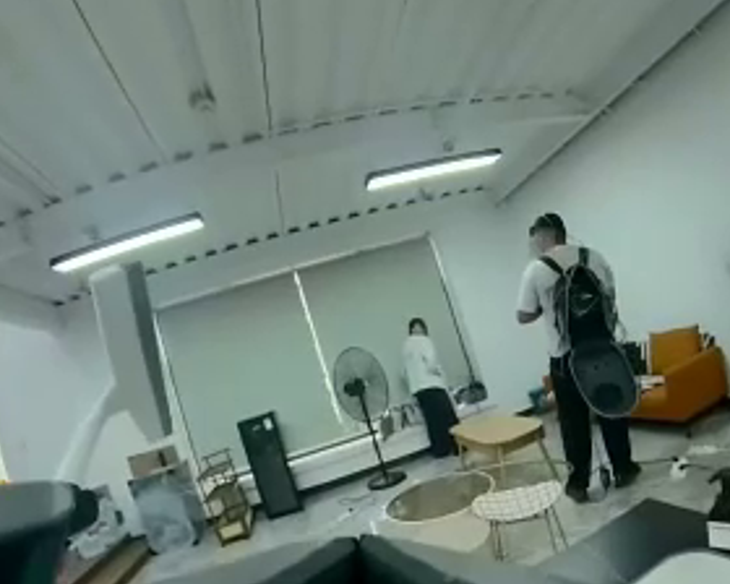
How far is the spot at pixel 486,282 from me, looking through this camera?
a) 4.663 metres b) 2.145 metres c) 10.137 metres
a)
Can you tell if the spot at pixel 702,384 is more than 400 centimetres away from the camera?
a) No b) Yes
a)
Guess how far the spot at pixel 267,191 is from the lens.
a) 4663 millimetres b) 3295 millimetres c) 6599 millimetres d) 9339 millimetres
b)
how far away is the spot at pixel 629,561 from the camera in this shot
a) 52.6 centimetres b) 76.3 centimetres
a)
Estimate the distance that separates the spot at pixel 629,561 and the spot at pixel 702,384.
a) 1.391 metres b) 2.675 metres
b)
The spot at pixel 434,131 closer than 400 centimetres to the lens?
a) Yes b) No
a)
